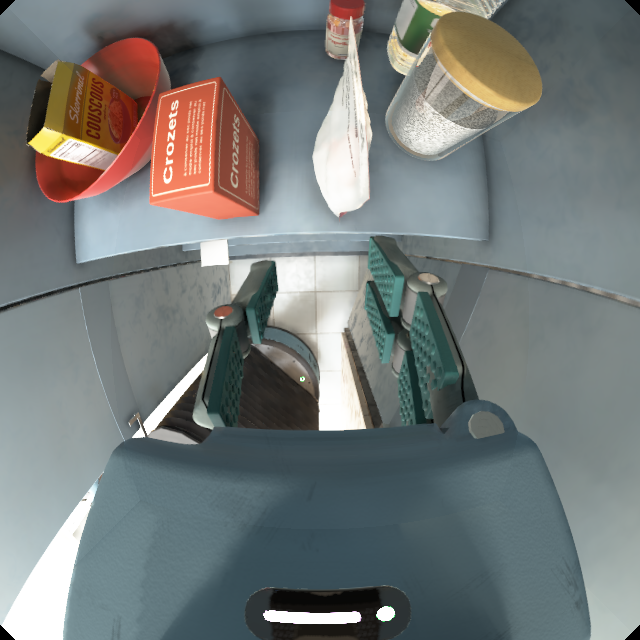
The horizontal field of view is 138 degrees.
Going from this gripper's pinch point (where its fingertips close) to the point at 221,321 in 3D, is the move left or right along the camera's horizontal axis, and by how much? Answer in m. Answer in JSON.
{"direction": "left", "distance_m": 0.037}

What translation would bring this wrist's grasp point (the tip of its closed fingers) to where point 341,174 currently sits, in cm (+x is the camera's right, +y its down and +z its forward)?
(1.4, -8.8, 4.0)

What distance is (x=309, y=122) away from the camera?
0.27 meters

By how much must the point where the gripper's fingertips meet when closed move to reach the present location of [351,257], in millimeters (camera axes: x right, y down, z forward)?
(140, -265, 1037)

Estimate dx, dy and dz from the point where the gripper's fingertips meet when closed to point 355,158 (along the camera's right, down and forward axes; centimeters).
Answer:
(2.1, -8.7, 1.6)

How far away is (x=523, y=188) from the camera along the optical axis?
21.7cm

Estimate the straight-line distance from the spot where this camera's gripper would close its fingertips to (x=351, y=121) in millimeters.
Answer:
116

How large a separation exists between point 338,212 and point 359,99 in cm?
15.8

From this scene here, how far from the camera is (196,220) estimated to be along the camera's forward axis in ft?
0.98

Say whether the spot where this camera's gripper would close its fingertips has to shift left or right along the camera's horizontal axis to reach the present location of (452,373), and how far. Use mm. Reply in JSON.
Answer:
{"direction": "right", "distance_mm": 28}

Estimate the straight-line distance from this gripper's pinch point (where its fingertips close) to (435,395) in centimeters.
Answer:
8.4

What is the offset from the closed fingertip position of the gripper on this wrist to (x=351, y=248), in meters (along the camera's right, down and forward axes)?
(0.133, -0.289, 0.969)

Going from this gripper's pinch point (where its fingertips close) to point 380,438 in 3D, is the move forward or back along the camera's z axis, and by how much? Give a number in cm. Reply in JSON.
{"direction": "back", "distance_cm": 8.7}

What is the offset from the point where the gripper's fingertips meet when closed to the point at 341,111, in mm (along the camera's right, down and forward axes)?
(14, -134, 20)

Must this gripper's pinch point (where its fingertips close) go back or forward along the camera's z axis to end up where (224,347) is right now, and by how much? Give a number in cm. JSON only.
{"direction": "back", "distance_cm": 4.8}

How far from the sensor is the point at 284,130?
0.27 metres

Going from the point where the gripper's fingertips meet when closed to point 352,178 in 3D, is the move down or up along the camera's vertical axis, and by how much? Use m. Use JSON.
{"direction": "up", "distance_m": 0.079}

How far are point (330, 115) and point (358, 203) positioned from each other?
95 mm

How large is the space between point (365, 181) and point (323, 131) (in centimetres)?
11.2

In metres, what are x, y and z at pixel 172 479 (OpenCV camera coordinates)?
(-0.022, 0.024, 0.031)
